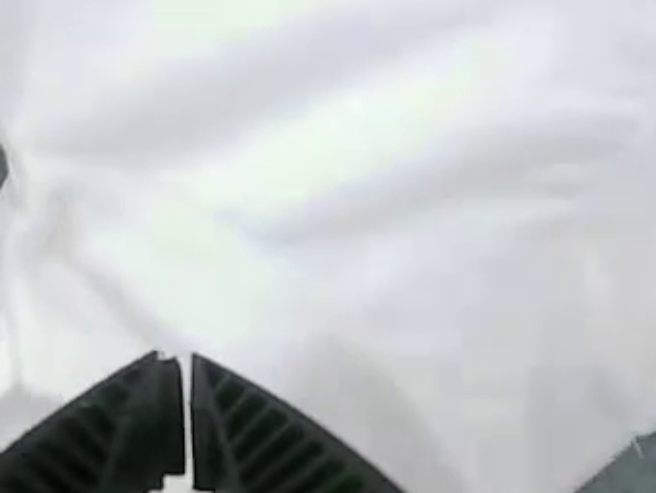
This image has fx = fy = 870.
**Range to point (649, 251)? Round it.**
0.21 m

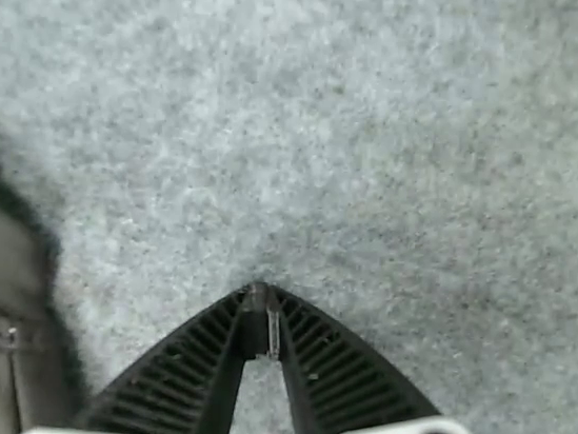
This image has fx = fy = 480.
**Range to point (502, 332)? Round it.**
0.12 m

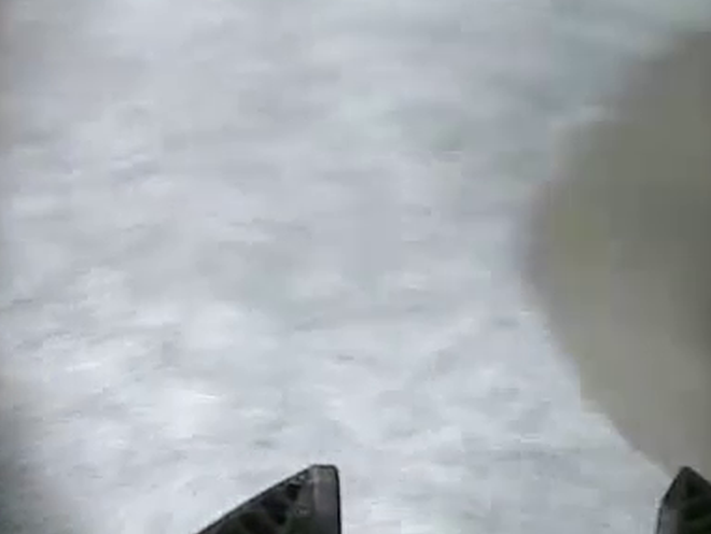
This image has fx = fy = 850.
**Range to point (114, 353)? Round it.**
0.19 m

